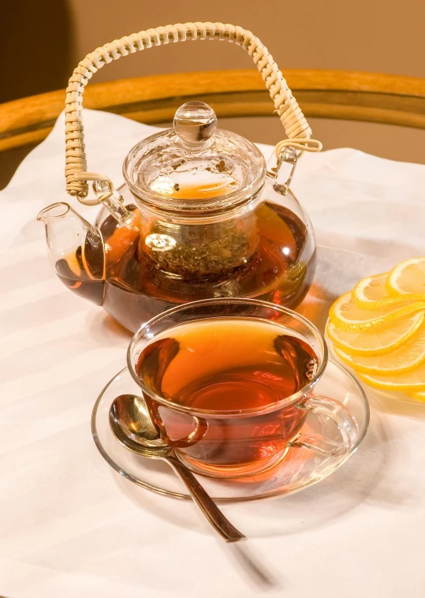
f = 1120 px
[request] Width across the teapot lid, please. [centimeters] No need to be exact.
[reply] About 8 cm, judging by the image.
[request] Looking at the teapot handle loop, how wide is it in centimeters? No need to be exact.
[reply] About 13 cm, judging by the image.
[request] What is the maximum extent of the glass saucer in centimeters? No need to be exact.
[reply] Best guess, 13 cm.
[request] Wider than 10 cm? I mean the glass teapot.
[reply] Yes.
[request] Give me the width of the glass teacup, please. [centimeters] No need to be exact.
[reply] I'd say 9 cm.
[request] Which is farther away in this picture, the teapot lid or the glass saucer?
[reply] The more distant is the teapot lid.
